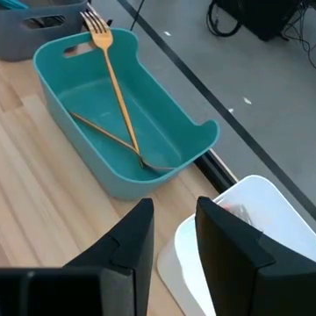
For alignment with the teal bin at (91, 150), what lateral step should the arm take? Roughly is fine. left: 7 centimetres
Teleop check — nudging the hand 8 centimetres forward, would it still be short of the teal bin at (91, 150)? yes
